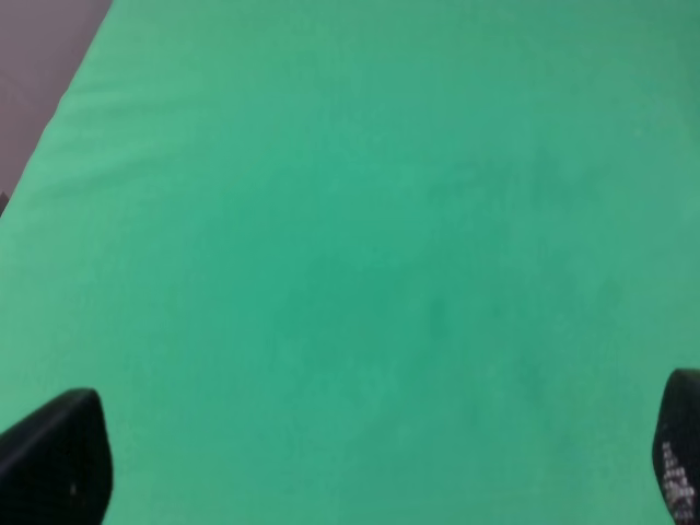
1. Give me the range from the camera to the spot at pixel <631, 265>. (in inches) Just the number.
16.2
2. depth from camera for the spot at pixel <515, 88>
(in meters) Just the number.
0.484
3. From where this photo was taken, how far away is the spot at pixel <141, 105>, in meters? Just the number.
0.455
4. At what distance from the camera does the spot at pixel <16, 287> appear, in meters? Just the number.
0.381
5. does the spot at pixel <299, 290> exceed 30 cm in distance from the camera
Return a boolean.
True
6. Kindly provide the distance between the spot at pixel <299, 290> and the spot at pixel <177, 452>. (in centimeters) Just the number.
11.0
